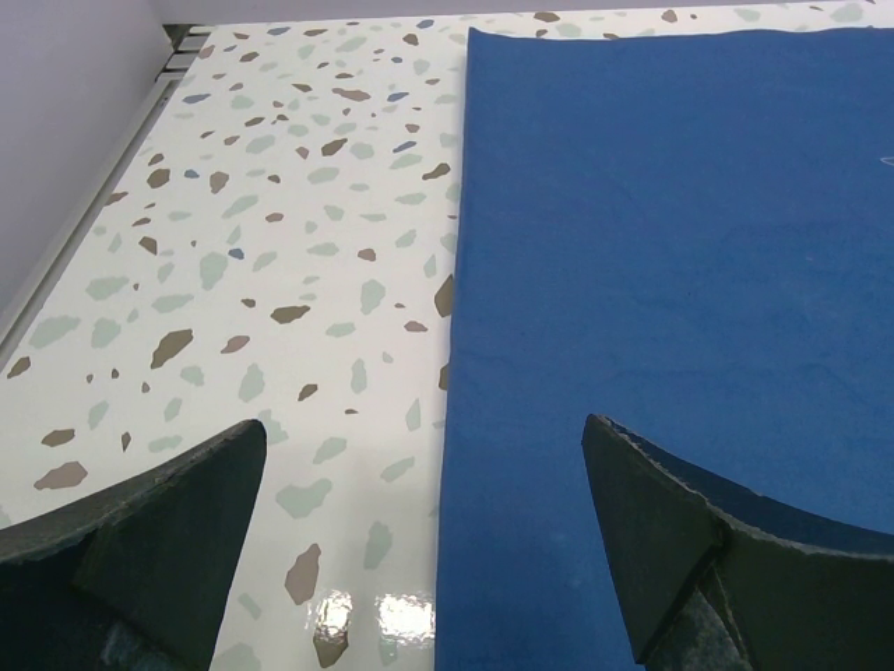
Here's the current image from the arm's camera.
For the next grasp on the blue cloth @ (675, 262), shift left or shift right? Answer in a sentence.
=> The answer is right.
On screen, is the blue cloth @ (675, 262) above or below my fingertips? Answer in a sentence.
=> The blue cloth @ (675, 262) appears above the fingertips in the image.
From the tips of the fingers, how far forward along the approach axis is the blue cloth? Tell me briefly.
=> About 126 mm along the axis.
